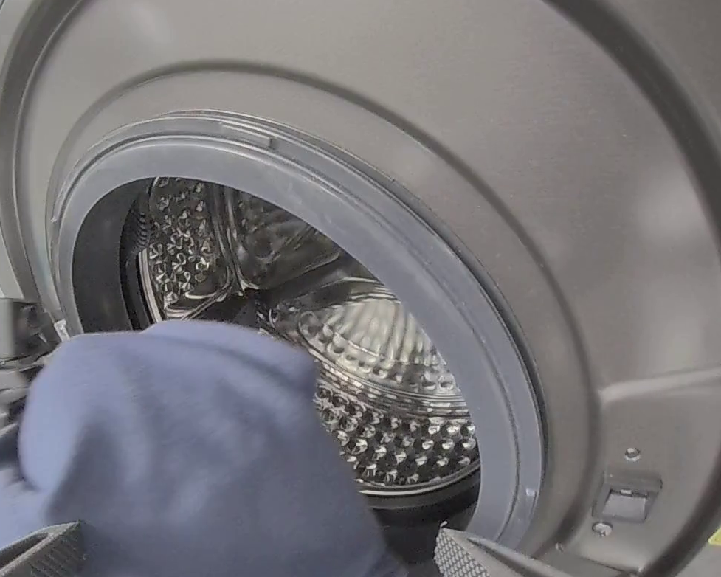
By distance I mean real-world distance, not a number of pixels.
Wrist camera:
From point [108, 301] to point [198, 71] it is two hundred sixteen millimetres.
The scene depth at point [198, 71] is one hundred thirteen millimetres.
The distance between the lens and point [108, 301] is two hundred fifty-four millimetres.
